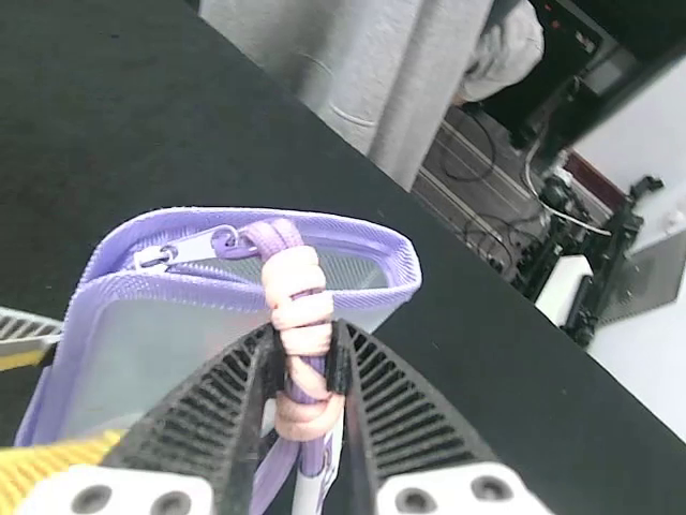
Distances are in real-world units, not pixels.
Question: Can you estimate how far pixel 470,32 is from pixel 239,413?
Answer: approx. 61.6 cm

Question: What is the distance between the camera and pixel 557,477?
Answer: approx. 39.4 cm

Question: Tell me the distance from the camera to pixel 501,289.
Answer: approx. 44.9 cm

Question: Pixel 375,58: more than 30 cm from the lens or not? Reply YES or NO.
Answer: YES

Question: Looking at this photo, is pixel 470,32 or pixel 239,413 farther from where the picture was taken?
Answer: pixel 470,32

